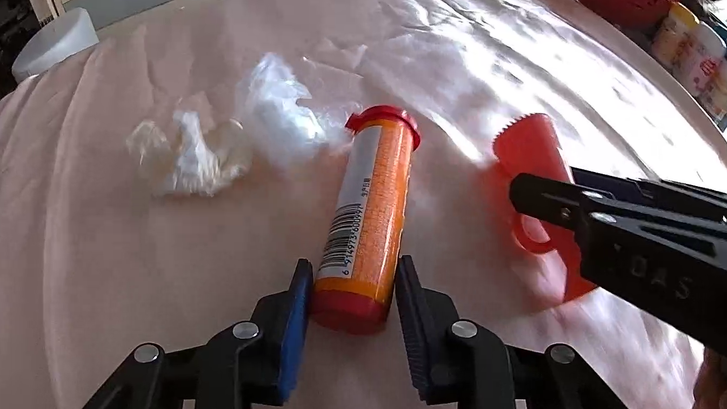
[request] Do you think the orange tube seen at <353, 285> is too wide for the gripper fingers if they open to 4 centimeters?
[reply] no
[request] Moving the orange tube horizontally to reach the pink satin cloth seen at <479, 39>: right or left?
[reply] right
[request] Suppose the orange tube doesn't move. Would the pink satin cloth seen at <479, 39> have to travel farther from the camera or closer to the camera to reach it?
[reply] closer
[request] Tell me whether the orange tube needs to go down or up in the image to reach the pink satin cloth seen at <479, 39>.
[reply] up
